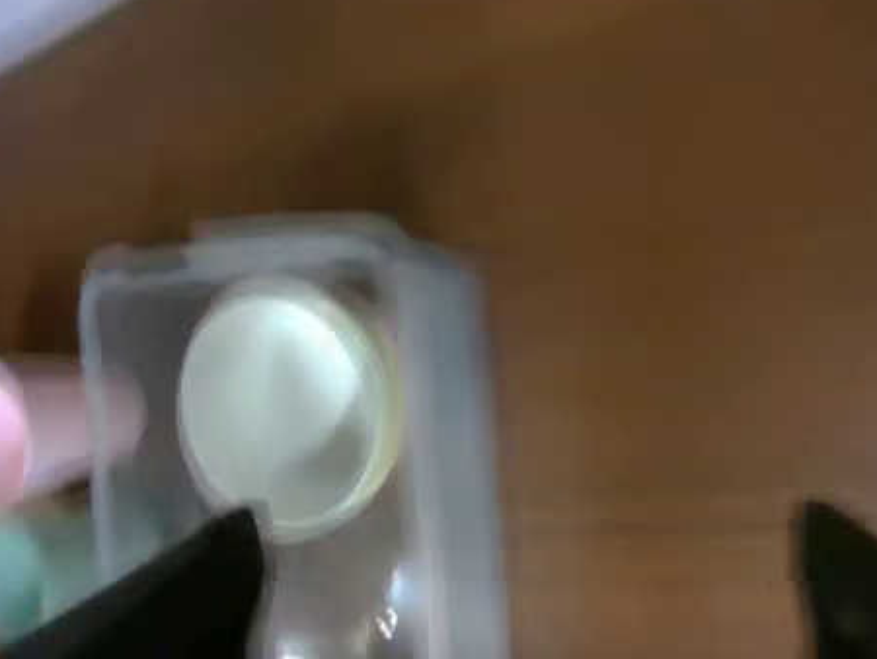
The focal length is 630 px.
**Question:** remaining fingertip advance to the pink cup?
**Answer:** ~231mm.

**Question:** Euclidean distance, fingertips → the container near (386,581)?
**Answer:** ~316mm.

**Question:** Determine the left-right offset of the pink cup from the fingertips.
**Answer:** Left by 296mm.

